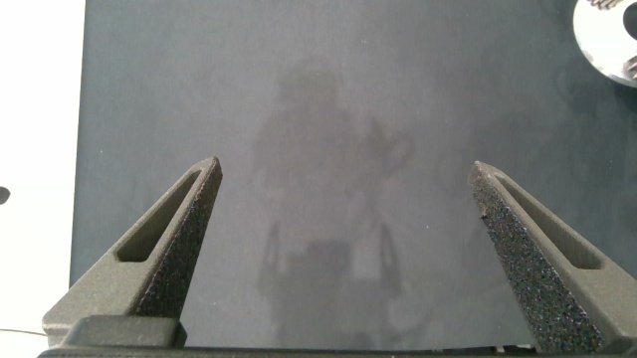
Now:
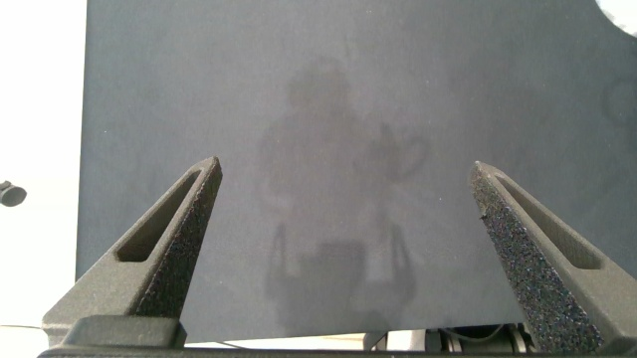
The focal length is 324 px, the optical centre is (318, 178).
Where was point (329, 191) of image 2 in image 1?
[321, 189]
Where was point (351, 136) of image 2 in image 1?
[341, 135]
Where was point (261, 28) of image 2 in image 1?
[252, 28]
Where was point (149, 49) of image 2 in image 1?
[142, 50]
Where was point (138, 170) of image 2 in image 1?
[135, 170]
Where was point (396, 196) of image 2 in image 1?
[385, 193]
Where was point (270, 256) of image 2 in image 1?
[264, 251]
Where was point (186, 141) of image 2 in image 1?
[181, 142]
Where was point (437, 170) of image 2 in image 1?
[424, 168]
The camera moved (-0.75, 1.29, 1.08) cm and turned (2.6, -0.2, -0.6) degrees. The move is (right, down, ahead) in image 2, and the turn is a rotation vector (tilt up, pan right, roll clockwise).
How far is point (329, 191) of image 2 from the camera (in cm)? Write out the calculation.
Match in image 1: (321, 189)
Lens distortion: small
Without the rotation = (321, 189) rotated by (-2.6, 0.2, 0.6) degrees = (322, 204)
Parallax in y = 204 - 191 = 13 px
Pixels from centre = 204 - 178 = 26 px
Depth = (focal length * move down - pixels from centre * move ahead) / parallax = (324 * 1.29 - 26 * 1.08) / 13 = (417.96 - 28.08) / 13 = 389.88 / 13 = 30.0 cm
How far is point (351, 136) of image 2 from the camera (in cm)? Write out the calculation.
Match in image 1: (341, 135)
Lens distortion: small
Without the rotation = (341, 135) rotated by (-2.6, 0.2, 0.6) degrees = (342, 150)
Parallax in y = 150 - 136 = 14 px
Pixels from centre = 150 - 178 = -28 px
Depth = (focal length * move down - pixels from centre * move ahead) / parallax = (324 * 1.29 - (-28) * 1.08) / 14 = (417.96 - (-30.24)) / 14 = 448.2 / 14 = 32.0 cm
